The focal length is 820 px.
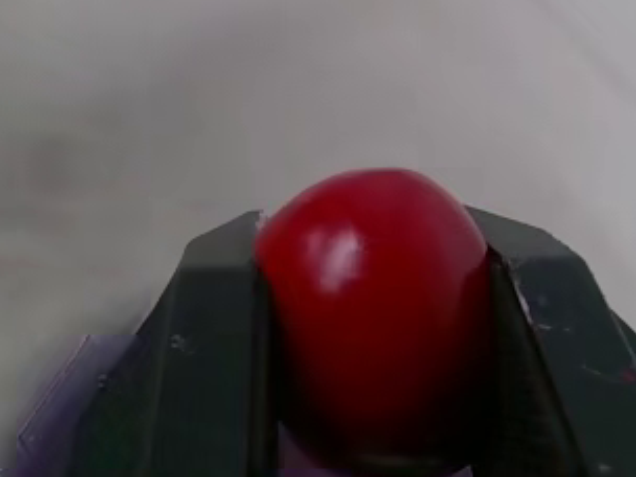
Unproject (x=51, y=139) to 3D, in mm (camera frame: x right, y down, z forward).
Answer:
(-74, -27, 223)

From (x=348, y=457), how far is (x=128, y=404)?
2.4 centimetres

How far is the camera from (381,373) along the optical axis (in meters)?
0.075

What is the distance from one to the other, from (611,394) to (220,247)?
0.039 metres

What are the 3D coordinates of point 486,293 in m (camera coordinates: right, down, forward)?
(0.016, 0.005, 0.079)

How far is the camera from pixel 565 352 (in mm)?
66

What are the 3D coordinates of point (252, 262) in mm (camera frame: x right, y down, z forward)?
(-6, 2, 79)

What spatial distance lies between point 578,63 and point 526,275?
8.58 inches

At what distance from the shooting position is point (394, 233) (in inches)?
2.95

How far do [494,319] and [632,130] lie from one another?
21.2 centimetres

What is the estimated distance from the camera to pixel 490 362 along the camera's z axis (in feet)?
0.257

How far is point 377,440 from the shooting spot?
7.7cm

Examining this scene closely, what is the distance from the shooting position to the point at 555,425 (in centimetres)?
6.2

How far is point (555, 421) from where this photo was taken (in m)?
0.063

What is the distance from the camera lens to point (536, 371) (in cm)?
6.6

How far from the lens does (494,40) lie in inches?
10.65
